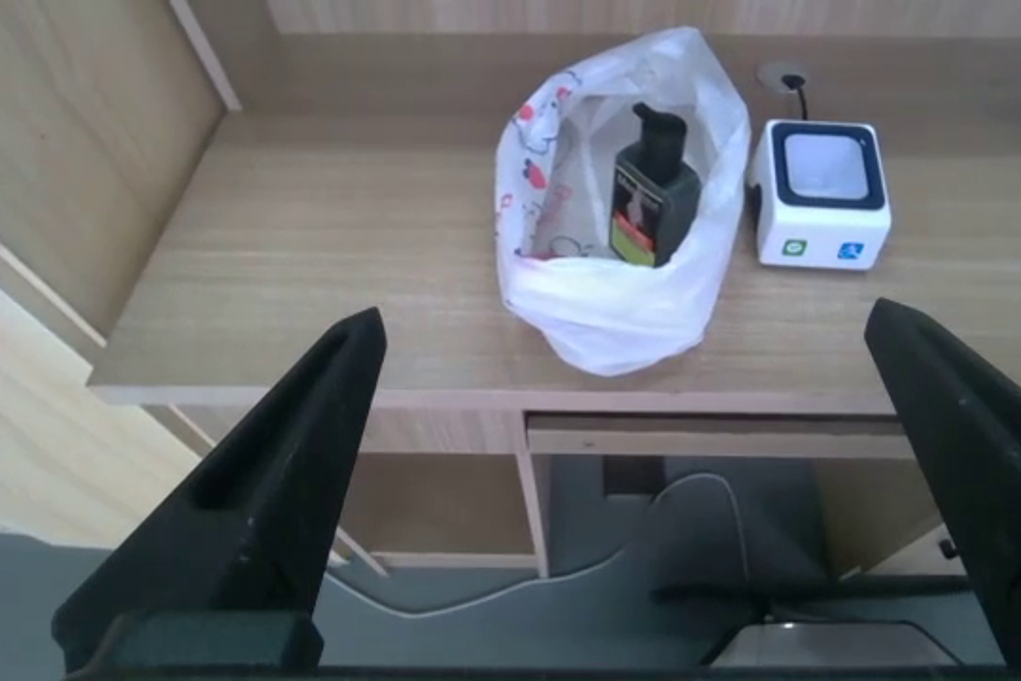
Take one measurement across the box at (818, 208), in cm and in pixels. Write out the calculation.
Physical span ≈ 12.3 cm
Edges: (816, 266), (823, 124)
Span in pixels = √((823 - 816)² + (266 - 124)²) = 142 px
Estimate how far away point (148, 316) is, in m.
0.502
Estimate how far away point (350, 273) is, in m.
0.527
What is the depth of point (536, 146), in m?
0.555
